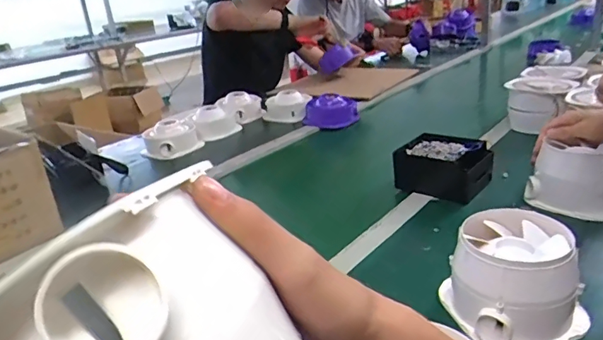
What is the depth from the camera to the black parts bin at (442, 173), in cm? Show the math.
Edge pixels: (392, 161), (492, 174)
Actual span across the line of sight: about 18.0 cm
Span in pixels = sqrt((492 - 392)^2 + (174 - 161)^2) = 101 px
Focal length: about 480 px
Distance = focal length * actual span / span in pixels = 480 * 18.0 / 101 = 85.5 cm
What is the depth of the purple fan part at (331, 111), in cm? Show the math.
Edge pixels: (303, 119), (359, 118)
Actual span across the line of sight: about 15.3 cm
Span in pixels = sqrt((359 - 303)^2 + (119 - 118)^2) = 56 px
Distance = focal length * actual span / span in pixels = 480 * 15.3 / 56 = 131.1 cm
